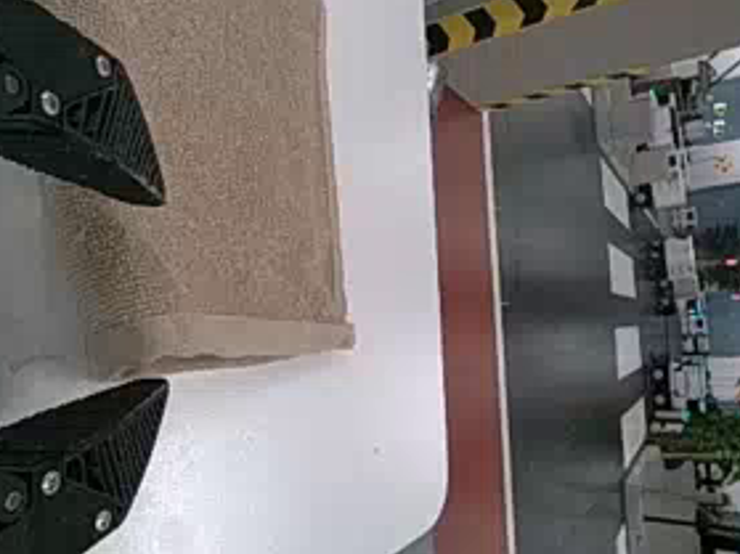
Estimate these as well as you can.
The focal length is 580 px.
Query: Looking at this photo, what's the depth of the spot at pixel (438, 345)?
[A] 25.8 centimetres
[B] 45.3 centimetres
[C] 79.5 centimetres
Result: [B]
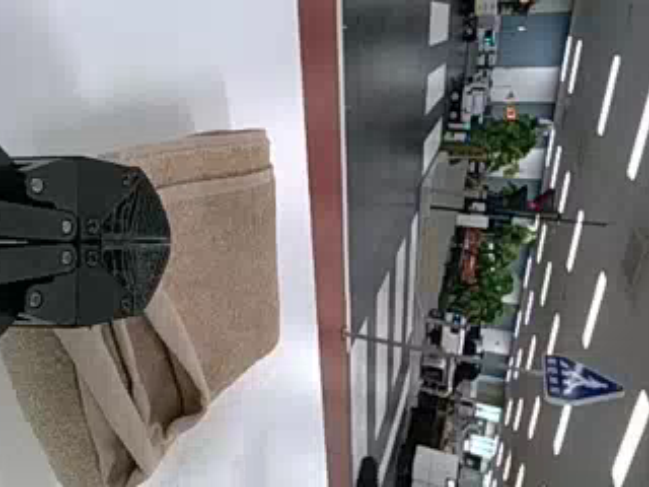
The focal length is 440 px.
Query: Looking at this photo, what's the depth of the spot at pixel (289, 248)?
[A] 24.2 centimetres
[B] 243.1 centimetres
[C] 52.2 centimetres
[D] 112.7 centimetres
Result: [C]
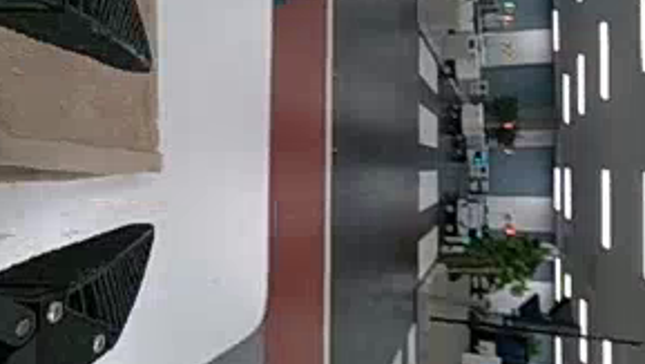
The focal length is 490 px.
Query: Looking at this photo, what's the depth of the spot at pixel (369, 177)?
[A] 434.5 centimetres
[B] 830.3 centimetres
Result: [A]
